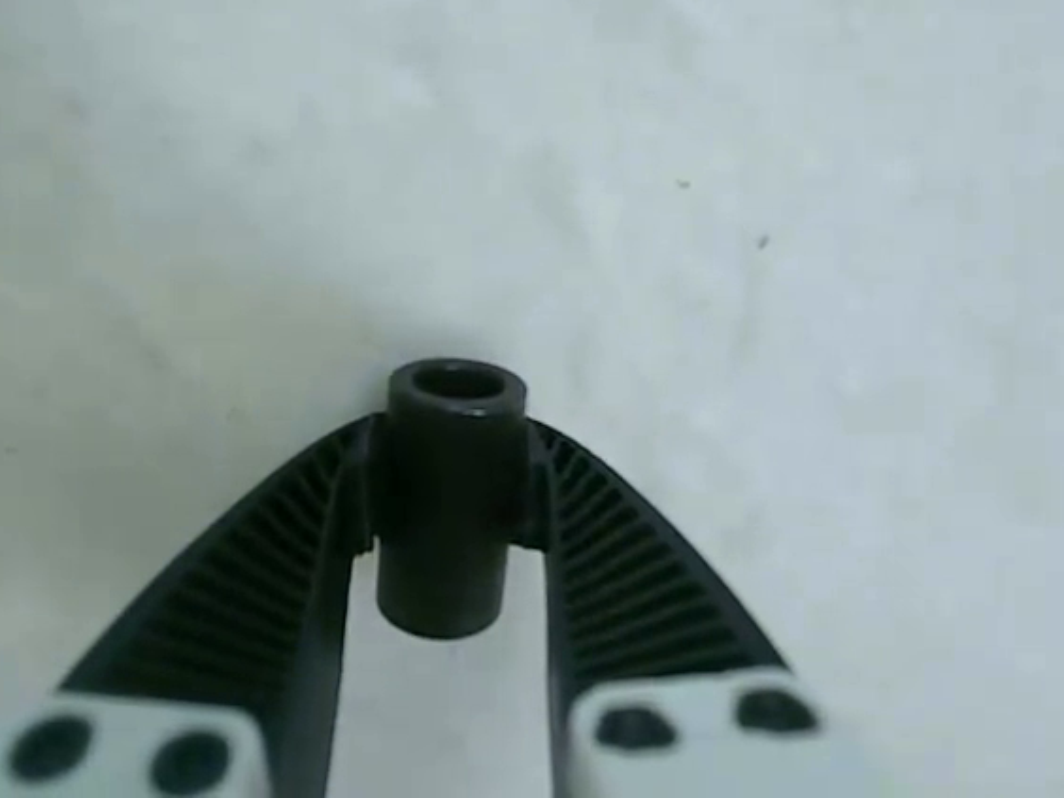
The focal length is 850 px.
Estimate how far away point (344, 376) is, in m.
0.128
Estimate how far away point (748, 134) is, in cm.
11.9
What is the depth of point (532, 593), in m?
0.144
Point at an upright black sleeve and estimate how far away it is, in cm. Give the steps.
Pixel: (451, 523)
Opposite edges: (453, 359), (453, 638)
Apparent size = 638 - 359 = 279 px
True size ≈ 4.1 cm
Distance from the camera = focal length * true size / apparent size = 850 * 4.1 / 279 = 12.5 cm
